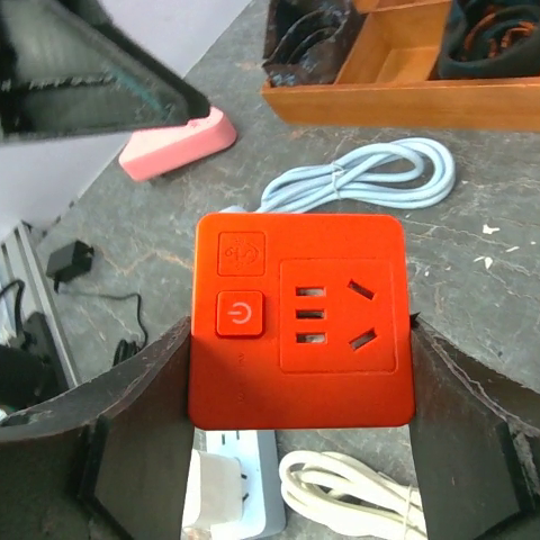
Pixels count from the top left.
Input: If you packed items into a bag while scanning the picture left to right, would the cube @ (297, 322) go in after the white plug?
Output: Yes
Input: Is this statement false or true: the white plug is not to the left of the cube @ (297, 322)?
Output: False
Input: If the camera may only move in a straight line, which of the white plug or the cube @ (297, 322) is the shorter trip to bump?
Output: The cube
Input: Reading the picture downward from its upper edge, which comes last, the white plug or the cube @ (297, 322)?
Output: The white plug
Input: If a depth cutoff kept only the closer of the cube @ (297, 322) and the white plug, would the cube @ (297, 322) be cut out?
Output: No
